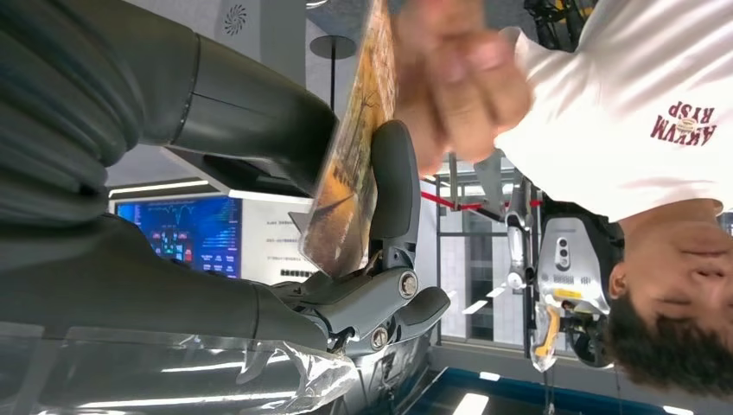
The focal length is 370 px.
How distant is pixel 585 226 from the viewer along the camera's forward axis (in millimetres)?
1467

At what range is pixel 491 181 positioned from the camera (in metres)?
3.276

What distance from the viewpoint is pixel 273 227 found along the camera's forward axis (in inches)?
213.63

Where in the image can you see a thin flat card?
(350, 182)

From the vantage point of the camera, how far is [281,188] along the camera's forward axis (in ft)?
3.230

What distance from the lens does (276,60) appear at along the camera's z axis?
3.554 feet

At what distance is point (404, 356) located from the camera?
300.4 cm

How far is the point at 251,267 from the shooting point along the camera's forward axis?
5381 mm

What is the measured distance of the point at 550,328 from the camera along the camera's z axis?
1.519 meters
